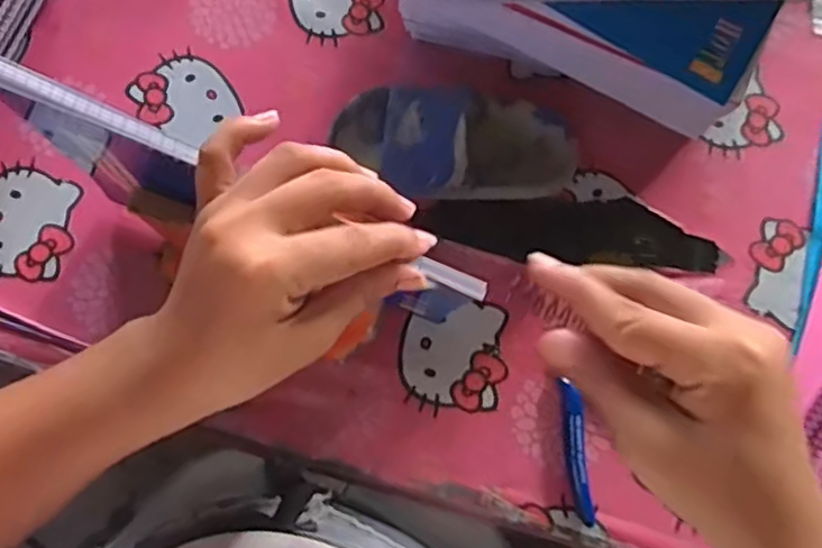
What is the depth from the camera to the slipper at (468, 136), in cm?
50.9
